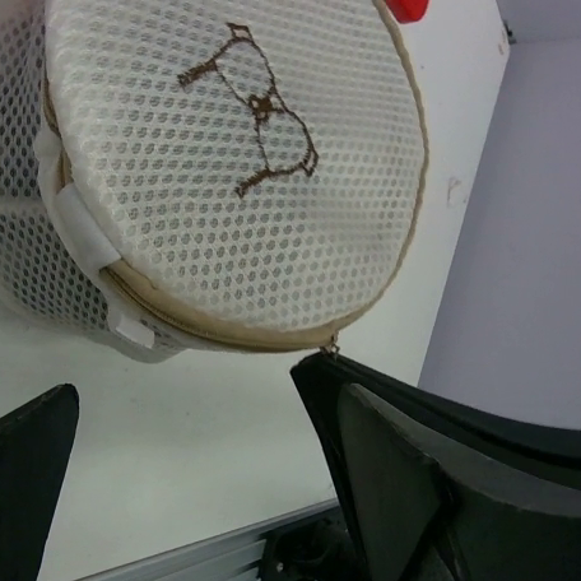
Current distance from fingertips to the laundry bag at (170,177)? roughly 6.4 cm
